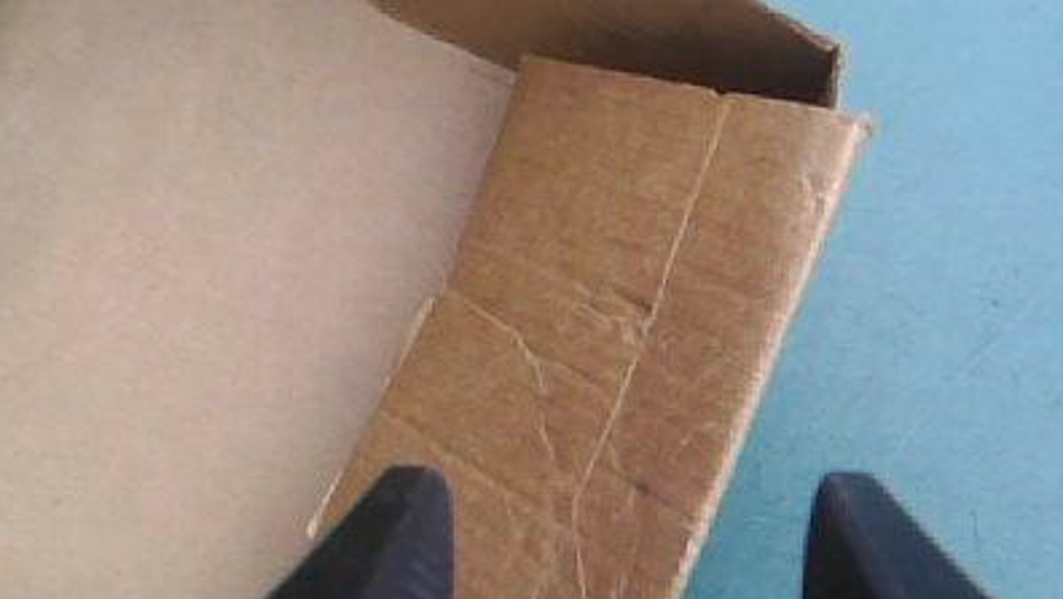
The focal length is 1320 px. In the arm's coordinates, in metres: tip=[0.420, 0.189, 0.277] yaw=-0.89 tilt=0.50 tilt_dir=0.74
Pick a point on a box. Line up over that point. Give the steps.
Box: pixel (272, 159)
Where the gripper would land: (637, 459)
Error right in the image ≈ -0.091 m
Error up in the image ≈ 0.071 m
Image right, in the arm's axes = (cos(yaw), sin(yaw)) = (cos(-0.89), sin(-0.89)) = (0.629, -0.777)
Image up, in the arm's axes = (-sin(yaw), cos(yaw)) = (0.777, 0.629)
Move = error right × image right + error up × image up = -0.091 × (0.629, -0.777) + 0.071 × (0.777, 0.629) = (-0.002, 0.115) m
New position = tip + move = (0.420, 0.189) + (-0.002, 0.115) = (0.418, 0.304) m
Length of the move = √((-0.002)² + 0.115²) = 0.115 m
Lined up before moving (within 0.02 m)? 0.115 ≥ 0.02, so no
